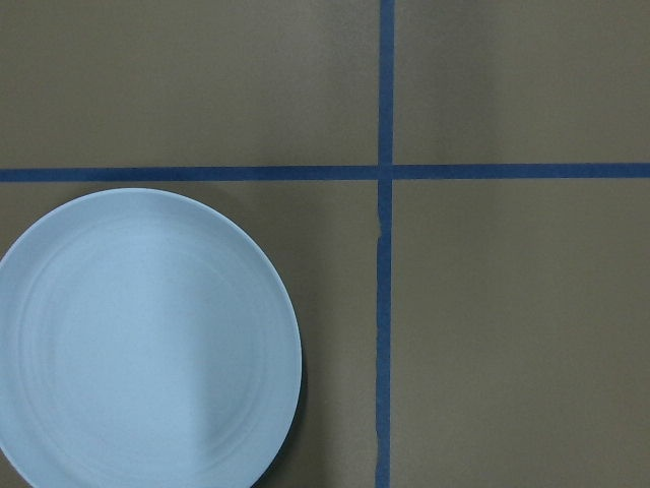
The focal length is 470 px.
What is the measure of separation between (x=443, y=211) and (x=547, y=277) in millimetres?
83

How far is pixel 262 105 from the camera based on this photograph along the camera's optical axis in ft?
1.092

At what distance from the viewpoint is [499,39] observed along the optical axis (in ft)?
1.048

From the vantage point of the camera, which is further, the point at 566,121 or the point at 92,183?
the point at 92,183

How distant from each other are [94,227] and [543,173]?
311 mm

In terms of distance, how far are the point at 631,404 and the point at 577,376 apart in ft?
0.130

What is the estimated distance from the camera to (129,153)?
34.2 centimetres

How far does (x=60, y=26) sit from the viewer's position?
0.344 metres

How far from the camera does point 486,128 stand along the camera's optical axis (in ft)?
1.051

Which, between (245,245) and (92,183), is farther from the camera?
(92,183)

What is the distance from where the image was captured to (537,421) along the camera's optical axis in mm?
319

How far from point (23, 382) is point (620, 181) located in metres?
0.437

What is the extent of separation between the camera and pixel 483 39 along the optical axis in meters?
0.320

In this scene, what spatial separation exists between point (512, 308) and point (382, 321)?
0.088 metres

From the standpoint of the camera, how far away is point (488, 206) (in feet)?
1.051

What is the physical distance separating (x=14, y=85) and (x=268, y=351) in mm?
272

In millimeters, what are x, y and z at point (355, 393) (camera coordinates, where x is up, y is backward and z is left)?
(-106, -329, -21)

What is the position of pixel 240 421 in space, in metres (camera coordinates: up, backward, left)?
(-0.126, -0.330, 0.060)

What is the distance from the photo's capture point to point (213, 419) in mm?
334

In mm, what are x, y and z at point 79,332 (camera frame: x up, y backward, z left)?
(-66, -340, 179)
